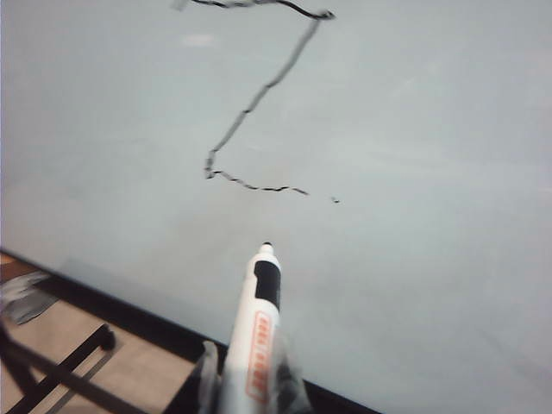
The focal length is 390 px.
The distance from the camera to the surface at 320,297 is 36.0 cm.
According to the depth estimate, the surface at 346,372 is 39.0 cm from the camera.
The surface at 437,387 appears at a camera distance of 34.3 cm.
